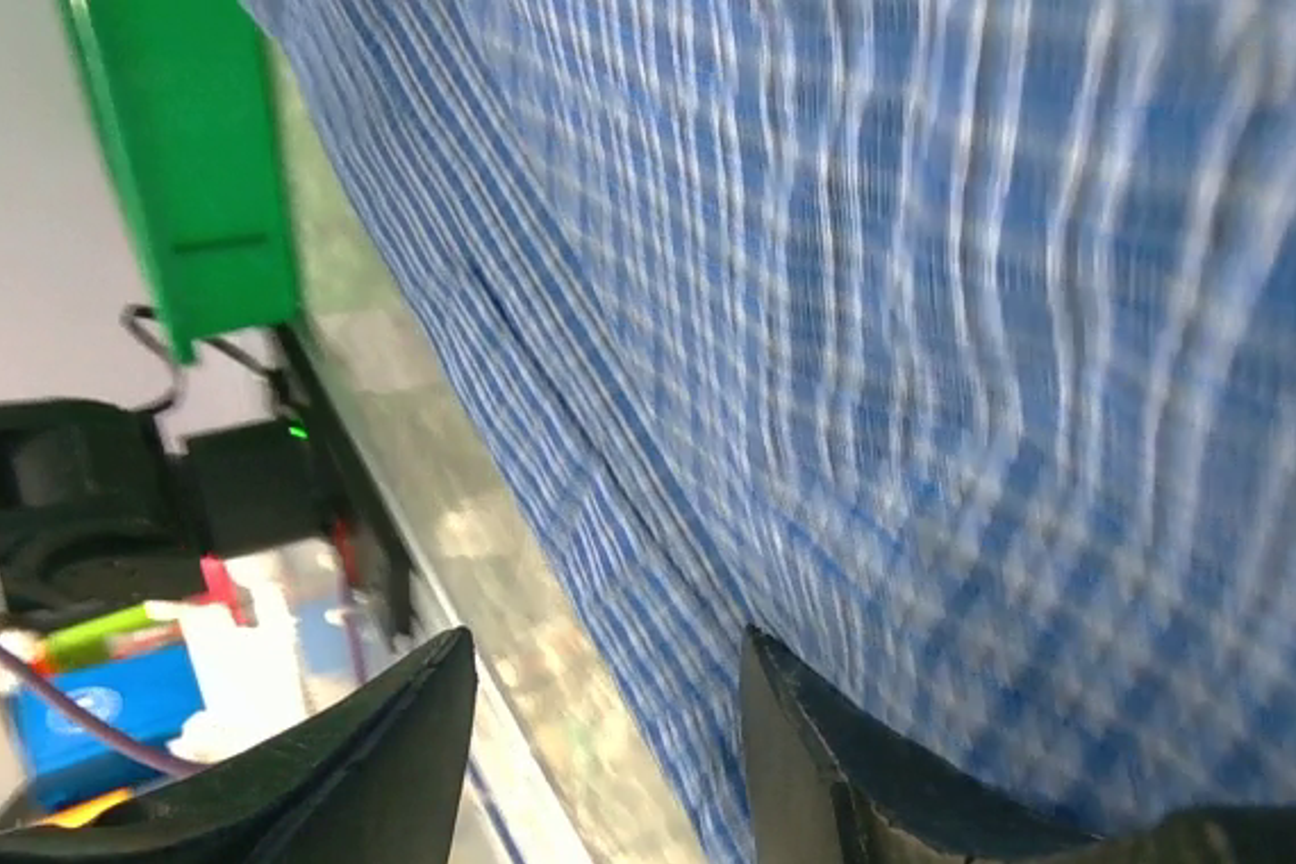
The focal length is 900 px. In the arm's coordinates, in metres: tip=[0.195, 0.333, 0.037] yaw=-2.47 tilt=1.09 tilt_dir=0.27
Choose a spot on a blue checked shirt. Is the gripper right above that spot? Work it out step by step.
Blue checked shirt: at (899, 335)
Going straight down, the gripper lands at: (707, 617)
Offset right in the image ≈ 0.034 m
Offset up in the image ≈ 0.059 m
Image right, in the arm's axes = (cos(yaw), sin(yaw)) = (cos(-2.47), sin(-2.47)) = (-0.783, -0.622)
Image up, in the arm's axes = (-sin(yaw), cos(yaw)) = (0.622, -0.783)
Move = offset right × image right + offset up × image up = 0.034 × (-0.783, -0.622) + 0.059 × (0.622, -0.783) = (0.010, -0.067) m
Goal = tip + move = (0.195, 0.333) + (0.010, -0.067) = (0.205, 0.266) m
Length of the move = √(0.010² + (-0.067)²) = 0.068 m
Lined up (within 0.02 m)? 0.068 ≥ 0.02, so no
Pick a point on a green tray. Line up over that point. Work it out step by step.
Green tray: at (176, 69)
Going straight down, the gripper lands at: (707, 617)
Offset right in the image ≈ -0.315 m
Offset up in the image ≈ 0.081 m
Image right, in the arm's axes = (cos(yaw), sin(yaw)) = (cos(-2.47), sin(-2.47)) = (-0.783, -0.622)
Image up, in the arm's axes = (-sin(yaw), cos(yaw)) = (0.622, -0.783)
Move = offset right × image right + offset up × image up = -0.315 × (-0.783, -0.622) + 0.081 × (0.622, -0.783) = (0.297, 0.133) m
Goal = tip + move = (0.195, 0.333) + (0.297, 0.133) = (0.492, 0.466) m
Length of the move = √(0.297² + 0.133²) = 0.325 m
Already lined up (within 0.02 m)? 0.325 ≥ 0.02, so no
